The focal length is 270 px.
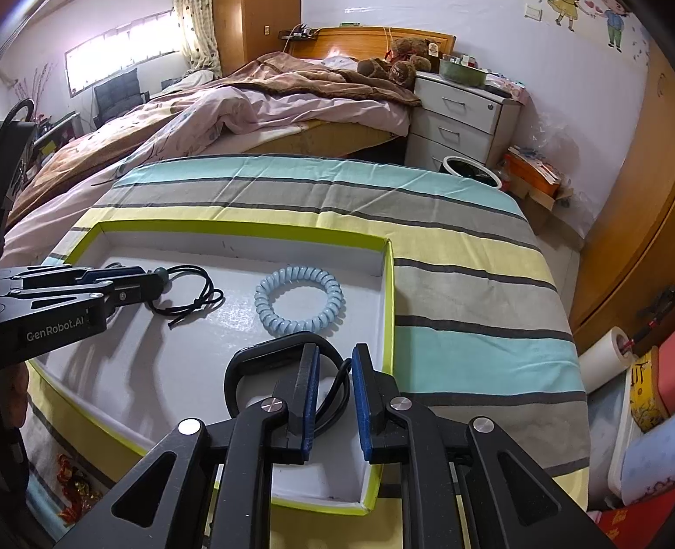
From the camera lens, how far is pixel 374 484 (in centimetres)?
7.8

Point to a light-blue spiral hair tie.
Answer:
(299, 305)

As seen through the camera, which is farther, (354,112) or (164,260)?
(354,112)

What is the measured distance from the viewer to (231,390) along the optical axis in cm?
12.2

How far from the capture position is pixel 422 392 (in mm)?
133

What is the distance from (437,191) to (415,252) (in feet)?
0.350

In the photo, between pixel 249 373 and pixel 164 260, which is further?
pixel 164 260

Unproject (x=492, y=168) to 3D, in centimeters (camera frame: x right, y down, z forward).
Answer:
(69.7, -48.1, 100.4)

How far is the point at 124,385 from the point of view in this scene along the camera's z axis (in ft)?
0.398

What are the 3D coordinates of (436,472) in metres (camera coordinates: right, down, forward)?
(0.022, 0.043, 0.045)

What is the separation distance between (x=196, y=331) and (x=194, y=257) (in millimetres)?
71

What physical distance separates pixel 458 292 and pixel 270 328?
5.23 inches

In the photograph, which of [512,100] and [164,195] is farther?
[512,100]

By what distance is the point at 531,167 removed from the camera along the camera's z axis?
0.932 metres

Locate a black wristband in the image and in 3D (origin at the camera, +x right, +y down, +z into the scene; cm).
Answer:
(265, 363), at (-3.7, 4.6, 13.0)

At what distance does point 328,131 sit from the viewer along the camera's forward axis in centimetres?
86.0

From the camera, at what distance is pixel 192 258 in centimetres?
19.4

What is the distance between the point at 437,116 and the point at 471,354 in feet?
3.718

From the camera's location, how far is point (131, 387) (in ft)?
0.398
